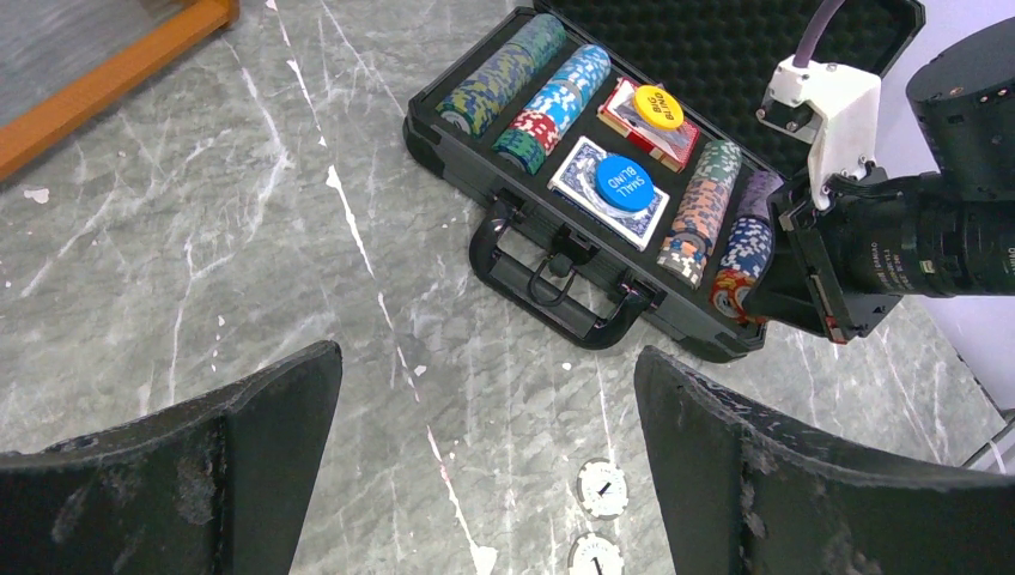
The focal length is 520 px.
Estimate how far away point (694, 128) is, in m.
0.491
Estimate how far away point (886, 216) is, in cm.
26.8
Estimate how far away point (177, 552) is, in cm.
7.5
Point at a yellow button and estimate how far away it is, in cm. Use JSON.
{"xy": [657, 107], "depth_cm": 45.7}
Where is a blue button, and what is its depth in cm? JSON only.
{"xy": [625, 188], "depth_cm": 39.5}
